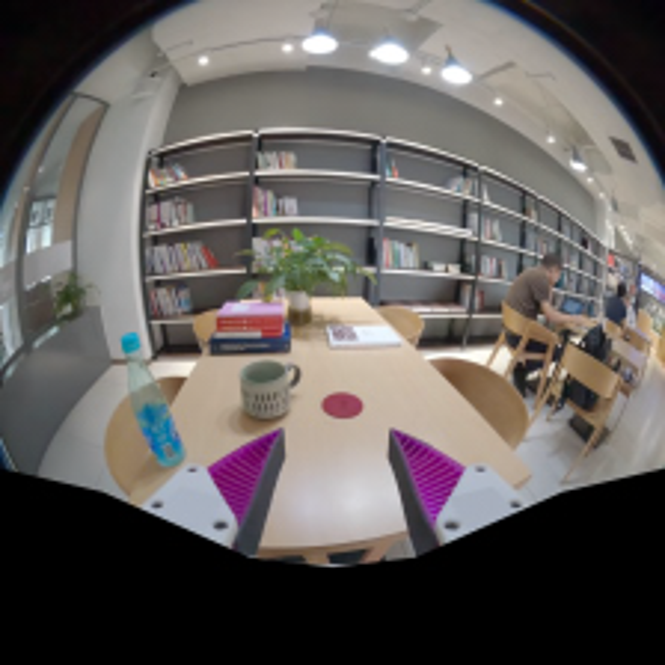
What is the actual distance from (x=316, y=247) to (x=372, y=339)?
39.5 cm

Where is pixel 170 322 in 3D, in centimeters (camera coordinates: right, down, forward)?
(-149.1, -8.8, 203.9)

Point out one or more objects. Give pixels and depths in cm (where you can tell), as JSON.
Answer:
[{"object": "dark green mug", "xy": [268, 387], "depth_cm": 45.3}, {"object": "potted plant", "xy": [298, 268], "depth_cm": 86.3}, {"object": "clear water bottle", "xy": [152, 408]}, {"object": "red round coaster", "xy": [342, 408], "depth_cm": 53.2}, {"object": "wooden table", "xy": [342, 476], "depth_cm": 36.2}]

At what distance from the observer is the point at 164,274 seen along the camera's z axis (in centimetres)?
192.6

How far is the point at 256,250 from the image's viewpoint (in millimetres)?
2072

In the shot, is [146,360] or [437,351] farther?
[437,351]

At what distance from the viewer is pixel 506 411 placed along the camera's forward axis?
59.2cm

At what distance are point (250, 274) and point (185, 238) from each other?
0.830 metres

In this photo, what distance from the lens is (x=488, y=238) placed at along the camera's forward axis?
227.0 centimetres

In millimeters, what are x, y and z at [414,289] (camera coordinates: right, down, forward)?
(843, -443, 2612)

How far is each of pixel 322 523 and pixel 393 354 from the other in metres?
0.579

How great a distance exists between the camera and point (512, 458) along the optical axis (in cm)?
35.3

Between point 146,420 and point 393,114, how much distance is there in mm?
2979

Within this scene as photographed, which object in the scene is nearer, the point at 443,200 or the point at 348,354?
the point at 348,354

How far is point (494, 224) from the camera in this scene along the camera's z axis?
2222 millimetres

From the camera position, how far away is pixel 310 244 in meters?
0.917

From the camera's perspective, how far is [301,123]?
1842 mm

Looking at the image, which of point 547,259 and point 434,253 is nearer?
point 547,259
